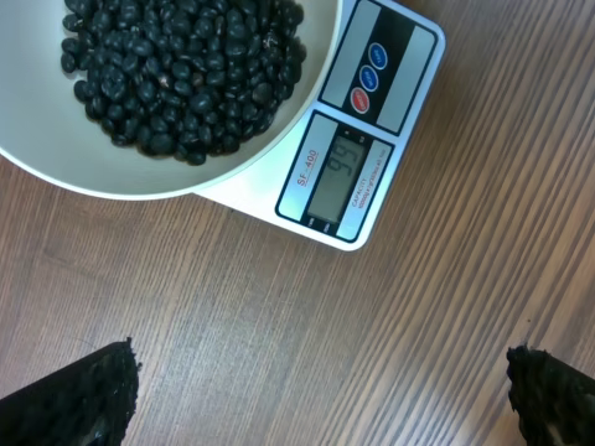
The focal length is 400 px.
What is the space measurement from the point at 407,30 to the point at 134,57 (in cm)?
15.6

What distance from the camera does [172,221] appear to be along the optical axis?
0.274 meters

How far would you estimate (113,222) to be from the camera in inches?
10.86

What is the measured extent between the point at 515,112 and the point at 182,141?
213 millimetres

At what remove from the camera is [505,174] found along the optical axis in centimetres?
26.4

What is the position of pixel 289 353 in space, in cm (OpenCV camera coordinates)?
(-0.5, 9.1, 28.2)

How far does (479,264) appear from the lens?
27.1 cm

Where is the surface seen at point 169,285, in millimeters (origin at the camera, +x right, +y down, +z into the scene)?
(-85, 42, 279)

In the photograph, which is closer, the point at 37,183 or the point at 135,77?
the point at 135,77

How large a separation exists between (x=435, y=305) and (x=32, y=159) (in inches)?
9.61

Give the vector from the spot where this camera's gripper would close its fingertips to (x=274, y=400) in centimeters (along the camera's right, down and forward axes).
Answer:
(-2.3, 9.2, 19.1)

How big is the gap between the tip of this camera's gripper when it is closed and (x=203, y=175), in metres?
0.126

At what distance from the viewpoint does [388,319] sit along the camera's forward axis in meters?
0.277

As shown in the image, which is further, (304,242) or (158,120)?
(304,242)

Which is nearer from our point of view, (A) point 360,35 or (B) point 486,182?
(A) point 360,35

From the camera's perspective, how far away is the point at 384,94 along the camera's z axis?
0.246 meters

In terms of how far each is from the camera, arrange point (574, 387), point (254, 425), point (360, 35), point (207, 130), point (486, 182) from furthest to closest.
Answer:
point (254, 425), point (486, 182), point (360, 35), point (207, 130), point (574, 387)

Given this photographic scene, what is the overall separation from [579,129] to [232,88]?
0.232 m

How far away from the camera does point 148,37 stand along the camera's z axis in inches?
8.39

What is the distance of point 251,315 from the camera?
27.9 centimetres

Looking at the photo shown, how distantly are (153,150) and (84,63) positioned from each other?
58 millimetres

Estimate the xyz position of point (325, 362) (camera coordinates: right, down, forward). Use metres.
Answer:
(0.020, 0.098, 0.282)

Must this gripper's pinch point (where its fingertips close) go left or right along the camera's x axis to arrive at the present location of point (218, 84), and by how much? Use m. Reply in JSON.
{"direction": "left", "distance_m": 0.048}

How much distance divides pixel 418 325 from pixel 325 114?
0.516 ft

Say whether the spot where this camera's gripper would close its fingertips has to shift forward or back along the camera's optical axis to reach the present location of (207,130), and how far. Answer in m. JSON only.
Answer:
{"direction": "forward", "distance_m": 0.120}

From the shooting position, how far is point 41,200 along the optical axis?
0.906 ft

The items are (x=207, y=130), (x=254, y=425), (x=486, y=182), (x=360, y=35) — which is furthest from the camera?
(x=254, y=425)
